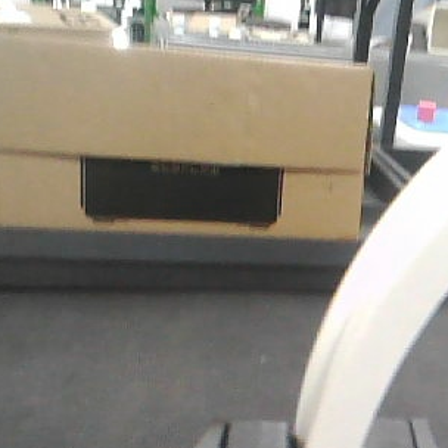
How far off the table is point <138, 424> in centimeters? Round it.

0 cm

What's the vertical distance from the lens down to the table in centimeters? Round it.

40 cm

